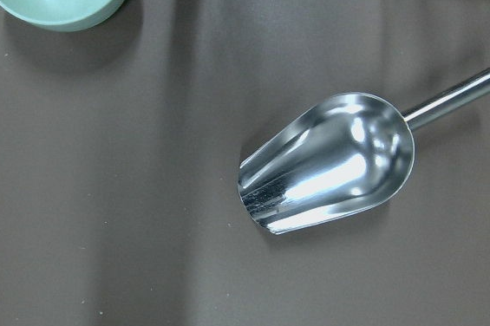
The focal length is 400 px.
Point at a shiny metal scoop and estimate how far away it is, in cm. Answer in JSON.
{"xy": [340, 160], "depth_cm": 34.5}
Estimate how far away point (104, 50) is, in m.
0.382
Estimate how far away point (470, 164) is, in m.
0.360
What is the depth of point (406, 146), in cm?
32.4
